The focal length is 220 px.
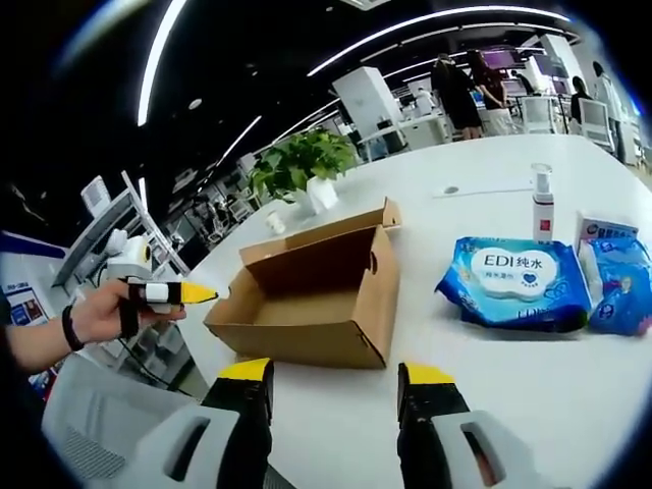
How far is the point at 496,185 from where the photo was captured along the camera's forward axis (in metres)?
0.363

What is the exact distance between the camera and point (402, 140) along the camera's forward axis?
3734 mm

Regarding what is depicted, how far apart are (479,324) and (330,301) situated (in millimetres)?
226

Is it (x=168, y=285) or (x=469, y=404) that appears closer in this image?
(x=469, y=404)

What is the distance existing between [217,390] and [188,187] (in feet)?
20.333

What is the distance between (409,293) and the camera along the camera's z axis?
27.7cm

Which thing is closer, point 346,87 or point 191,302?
point 191,302

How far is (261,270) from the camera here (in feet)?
1.330

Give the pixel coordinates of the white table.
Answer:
(509, 397)

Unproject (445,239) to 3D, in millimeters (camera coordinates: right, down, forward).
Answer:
(185, -38, 324)

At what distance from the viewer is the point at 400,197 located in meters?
0.544

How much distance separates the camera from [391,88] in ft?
14.605

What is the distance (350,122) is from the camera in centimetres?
504.3

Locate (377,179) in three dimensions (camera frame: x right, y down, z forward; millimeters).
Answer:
(166, -321, 782)

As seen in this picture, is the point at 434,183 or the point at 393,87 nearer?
the point at 434,183

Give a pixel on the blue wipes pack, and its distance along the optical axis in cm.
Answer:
(514, 280), 16.5 cm

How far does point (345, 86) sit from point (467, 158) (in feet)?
18.017

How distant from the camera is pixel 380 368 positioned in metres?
0.212

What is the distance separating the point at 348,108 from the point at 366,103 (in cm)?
51.0
